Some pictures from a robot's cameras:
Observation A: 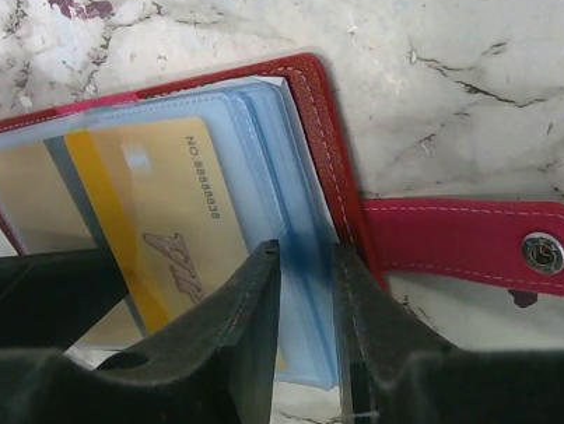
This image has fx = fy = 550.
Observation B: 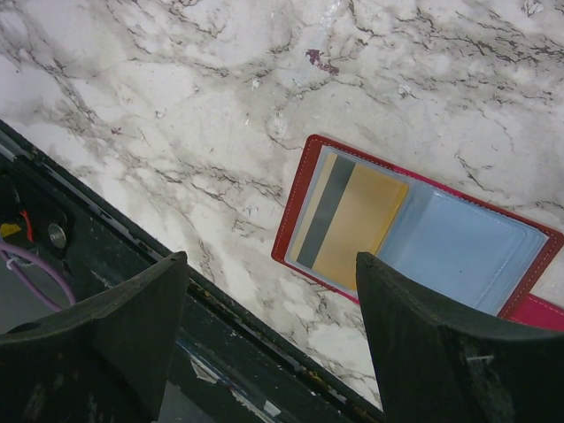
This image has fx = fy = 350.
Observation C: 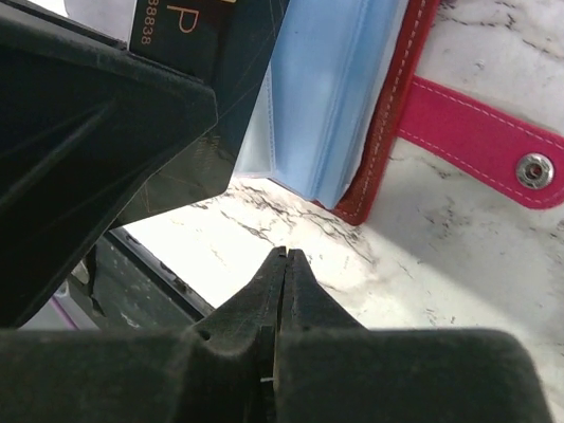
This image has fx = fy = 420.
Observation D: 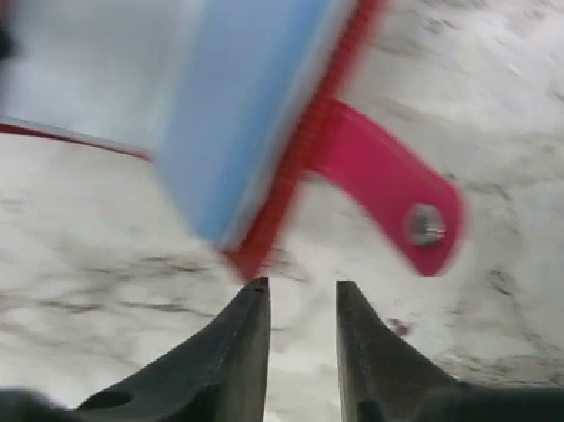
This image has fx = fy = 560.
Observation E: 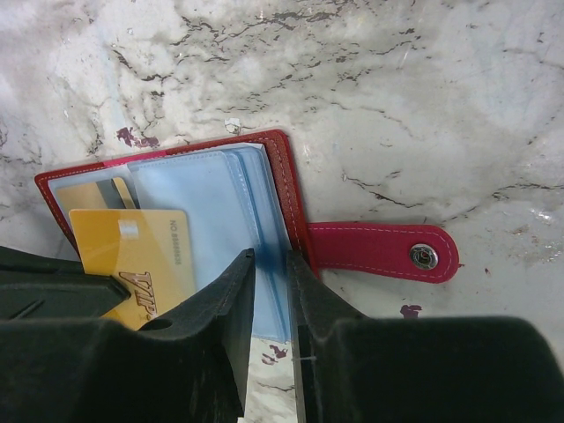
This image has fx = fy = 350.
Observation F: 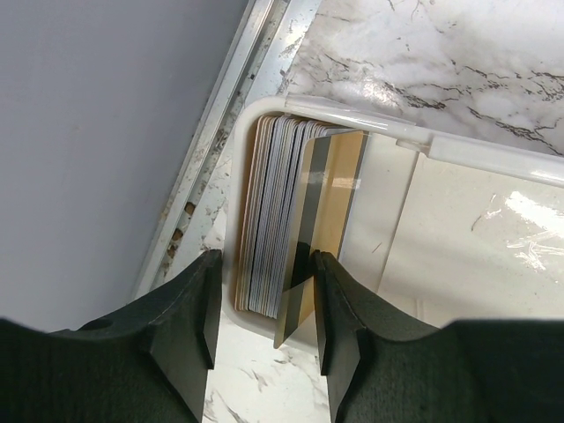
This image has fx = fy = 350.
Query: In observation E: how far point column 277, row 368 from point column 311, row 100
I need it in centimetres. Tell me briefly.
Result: They're about 14.8 cm apart.
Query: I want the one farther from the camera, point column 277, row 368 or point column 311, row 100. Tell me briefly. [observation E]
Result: It would be point column 277, row 368.
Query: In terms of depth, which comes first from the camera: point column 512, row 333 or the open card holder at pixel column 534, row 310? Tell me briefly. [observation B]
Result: point column 512, row 333
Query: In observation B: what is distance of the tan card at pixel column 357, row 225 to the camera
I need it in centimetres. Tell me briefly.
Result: About 23.0 cm.
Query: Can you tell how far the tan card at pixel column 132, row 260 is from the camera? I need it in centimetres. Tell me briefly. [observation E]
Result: The depth is 17.2 cm.
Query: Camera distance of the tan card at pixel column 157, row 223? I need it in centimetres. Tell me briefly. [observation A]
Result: That's 17.2 cm.
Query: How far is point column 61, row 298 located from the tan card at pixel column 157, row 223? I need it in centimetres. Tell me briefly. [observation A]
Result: It comes to 4.8 cm.
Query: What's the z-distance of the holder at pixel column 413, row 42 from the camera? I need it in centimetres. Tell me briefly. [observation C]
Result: Maybe 12.5 cm.
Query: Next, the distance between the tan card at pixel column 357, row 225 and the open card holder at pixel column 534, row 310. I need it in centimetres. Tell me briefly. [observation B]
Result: My estimate is 11.5 cm.
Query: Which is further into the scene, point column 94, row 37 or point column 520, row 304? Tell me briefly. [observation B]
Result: Point column 94, row 37, it's more distant.
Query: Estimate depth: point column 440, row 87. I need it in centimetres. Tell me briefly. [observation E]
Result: Around 10.5 cm.
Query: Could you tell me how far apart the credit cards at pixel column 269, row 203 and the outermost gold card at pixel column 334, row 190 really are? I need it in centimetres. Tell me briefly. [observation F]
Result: Roughly 3.4 cm.
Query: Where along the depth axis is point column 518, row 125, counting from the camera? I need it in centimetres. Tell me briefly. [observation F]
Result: Depth: 15.3 cm.
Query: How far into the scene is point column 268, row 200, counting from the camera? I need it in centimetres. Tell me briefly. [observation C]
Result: Its depth is about 20.0 cm.
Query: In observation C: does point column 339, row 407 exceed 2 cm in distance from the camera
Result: Yep.
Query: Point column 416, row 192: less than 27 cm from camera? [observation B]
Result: Yep.
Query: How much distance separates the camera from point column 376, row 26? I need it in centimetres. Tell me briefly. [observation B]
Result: The camera is 20.1 cm from point column 376, row 26.
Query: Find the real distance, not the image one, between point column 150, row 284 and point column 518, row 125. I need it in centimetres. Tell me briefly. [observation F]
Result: About 28.5 cm, straight-line.
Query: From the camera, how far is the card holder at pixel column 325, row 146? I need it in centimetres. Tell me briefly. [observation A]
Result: Roughly 13.6 cm.
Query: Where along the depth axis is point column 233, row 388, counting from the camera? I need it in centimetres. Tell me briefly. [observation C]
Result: 4.9 cm.
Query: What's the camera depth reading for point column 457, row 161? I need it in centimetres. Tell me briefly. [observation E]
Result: About 11.2 cm from the camera.
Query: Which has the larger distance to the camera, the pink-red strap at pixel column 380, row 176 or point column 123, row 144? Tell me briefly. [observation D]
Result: Point column 123, row 144 sits farther back.
